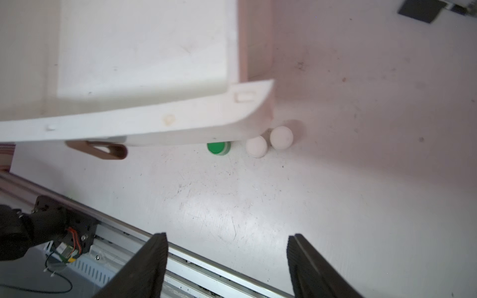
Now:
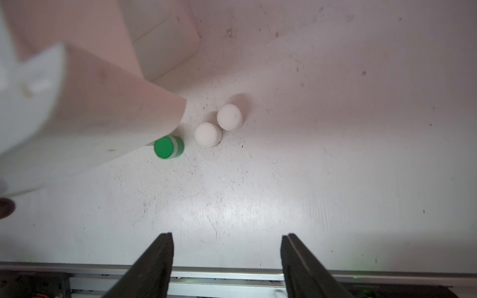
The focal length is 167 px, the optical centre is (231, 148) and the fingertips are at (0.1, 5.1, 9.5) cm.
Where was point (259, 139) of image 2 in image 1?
[300, 166]
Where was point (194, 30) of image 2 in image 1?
[271, 55]
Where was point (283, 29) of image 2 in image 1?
[350, 76]
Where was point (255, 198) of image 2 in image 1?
[281, 217]
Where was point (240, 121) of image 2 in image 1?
[290, 144]
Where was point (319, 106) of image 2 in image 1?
[366, 155]
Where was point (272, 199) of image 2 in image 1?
[296, 224]
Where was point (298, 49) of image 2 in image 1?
[361, 97]
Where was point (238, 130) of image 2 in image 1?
[283, 151]
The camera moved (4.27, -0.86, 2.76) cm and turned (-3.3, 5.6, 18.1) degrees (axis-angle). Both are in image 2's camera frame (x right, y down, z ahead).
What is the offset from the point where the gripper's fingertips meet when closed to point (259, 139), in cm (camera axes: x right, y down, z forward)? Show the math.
Same point in image 1: (300, 166)
Lens distortion: small
With the camera's turn undone = (300, 166) rotated by (3.3, -5.6, -18.1) degrees = (282, 137)
Shift in x = 282 − 259 = 23 px
Pixels from centre = 282 − 231 = 51 px
Depth = (focal length × move right − pixels from centre × move ahead) / shift = (167 × 4.27 − 51 × 2.76) / 23 = (713.09 − 140.76) / 23 = 572.33 / 23 = 24.9 cm
Right of the camera = (x − centre x) × depth / focal length = (259 − 231) × 24.9 / 167 = 4.2 cm
Down from the camera = (y − centre y) × depth / focal length = (139 − 148) × 24.9 / 167 = -1.3 cm
Offset = (right, down, depth) − fingertips = (4.2, -1.3, 24.9) − (0.1, 5.1, 9.5) = (4.1, -6.4, 15.4) cm
Would closing now pinch that exact spot? no
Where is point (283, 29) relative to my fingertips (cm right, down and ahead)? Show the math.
Same point in image 1: (350, 76)
Lens distortion: small, but non-square pixels can throw off triangulation
Estimated depth ≈ 24.1 cm
Right of the camera ≈ 7.5 cm
Down from the camera ≈ -16.1 cm
Offset = (right, down, depth) − fingertips = (7.5, -16.1, 24.1) − (0.1, 5.1, 9.5) = (7.4, -21.2, 14.6) cm
Would closing now pinch that exact spot? no
